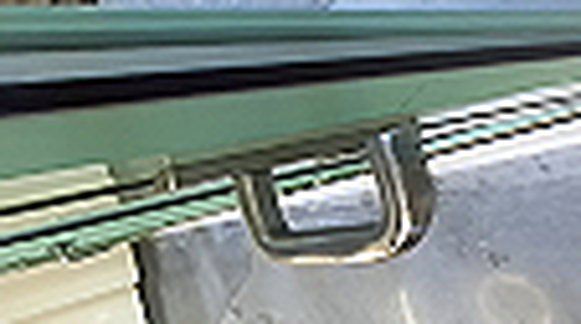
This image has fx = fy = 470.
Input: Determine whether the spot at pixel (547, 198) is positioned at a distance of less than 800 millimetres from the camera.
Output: no
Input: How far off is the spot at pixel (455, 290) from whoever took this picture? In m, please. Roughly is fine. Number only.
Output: 1.52
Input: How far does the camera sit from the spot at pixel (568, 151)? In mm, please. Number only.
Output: 1133
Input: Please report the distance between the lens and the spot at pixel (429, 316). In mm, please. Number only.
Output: 1638
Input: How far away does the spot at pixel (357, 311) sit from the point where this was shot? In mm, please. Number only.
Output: 1999
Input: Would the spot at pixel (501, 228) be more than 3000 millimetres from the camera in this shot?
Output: no
